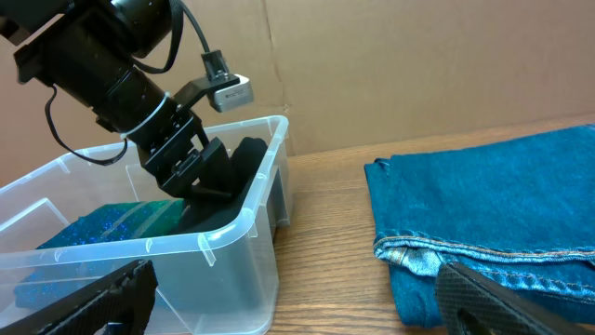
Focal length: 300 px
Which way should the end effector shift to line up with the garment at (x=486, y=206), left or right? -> right
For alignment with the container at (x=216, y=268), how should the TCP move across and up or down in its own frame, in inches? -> left 2.4 / down 3.7
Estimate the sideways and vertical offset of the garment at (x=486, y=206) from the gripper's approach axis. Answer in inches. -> right 7.8 / down 3.8
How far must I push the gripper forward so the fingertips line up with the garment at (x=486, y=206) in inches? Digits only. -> 7.7
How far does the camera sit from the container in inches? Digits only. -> 8.9
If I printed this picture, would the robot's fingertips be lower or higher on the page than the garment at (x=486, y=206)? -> lower
